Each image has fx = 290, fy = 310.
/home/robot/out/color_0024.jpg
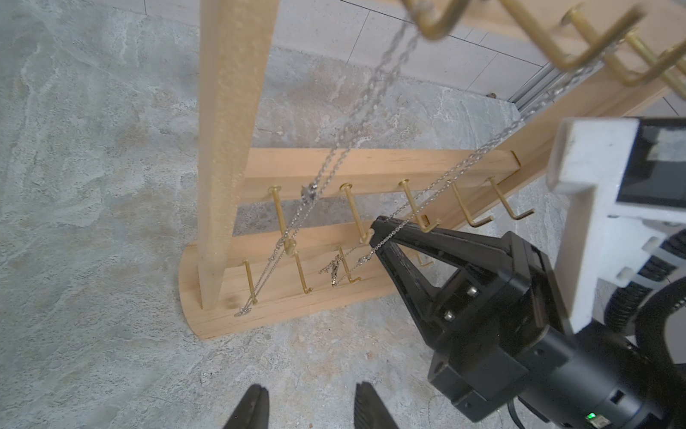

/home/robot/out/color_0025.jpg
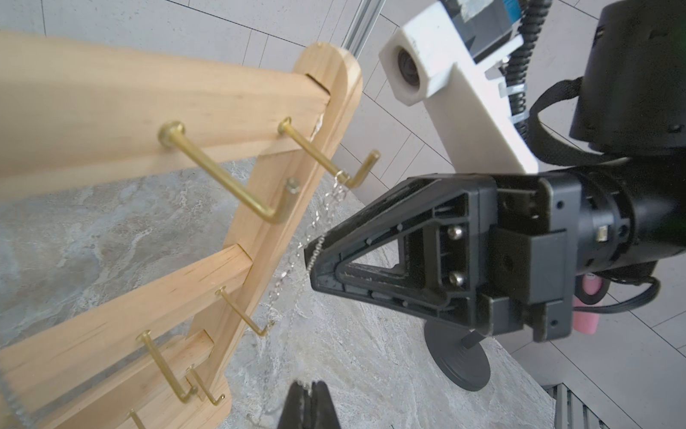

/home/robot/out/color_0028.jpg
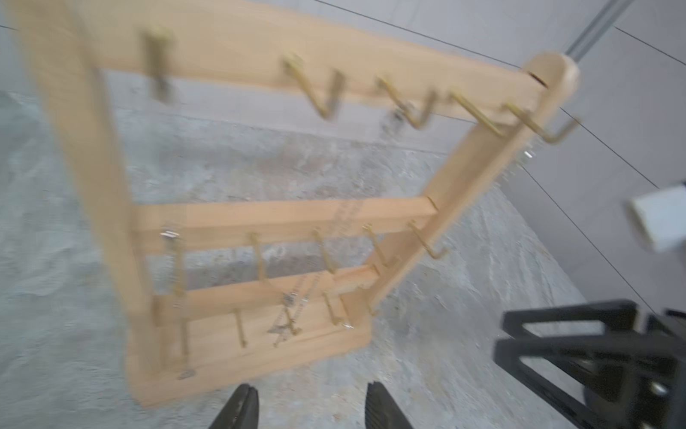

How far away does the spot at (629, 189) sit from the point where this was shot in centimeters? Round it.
About 57 centimetres.
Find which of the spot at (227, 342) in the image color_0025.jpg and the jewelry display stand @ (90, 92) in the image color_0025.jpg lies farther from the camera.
The spot at (227, 342) in the image color_0025.jpg.
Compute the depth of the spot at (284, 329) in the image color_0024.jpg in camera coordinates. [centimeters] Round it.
About 27 centimetres.
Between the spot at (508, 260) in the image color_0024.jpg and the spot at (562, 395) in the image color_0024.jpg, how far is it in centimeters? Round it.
About 7 centimetres.
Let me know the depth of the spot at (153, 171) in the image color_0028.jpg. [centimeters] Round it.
About 36 centimetres.
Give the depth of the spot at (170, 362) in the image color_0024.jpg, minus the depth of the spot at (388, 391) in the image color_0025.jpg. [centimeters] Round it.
-14 centimetres.
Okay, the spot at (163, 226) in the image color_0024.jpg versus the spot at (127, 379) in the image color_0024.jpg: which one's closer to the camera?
The spot at (127, 379) in the image color_0024.jpg.
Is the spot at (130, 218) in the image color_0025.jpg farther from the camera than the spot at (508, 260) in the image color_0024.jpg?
Yes.
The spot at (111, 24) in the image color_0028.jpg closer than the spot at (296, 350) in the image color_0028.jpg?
Yes.
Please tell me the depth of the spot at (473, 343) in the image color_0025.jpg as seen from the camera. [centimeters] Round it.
About 47 centimetres.
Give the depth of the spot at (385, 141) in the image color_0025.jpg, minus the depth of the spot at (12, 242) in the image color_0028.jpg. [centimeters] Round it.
42 centimetres.
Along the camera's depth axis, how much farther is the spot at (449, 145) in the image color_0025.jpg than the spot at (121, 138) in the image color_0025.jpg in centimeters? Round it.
About 11 centimetres.
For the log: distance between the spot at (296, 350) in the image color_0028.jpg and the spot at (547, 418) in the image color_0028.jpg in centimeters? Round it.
About 32 centimetres.
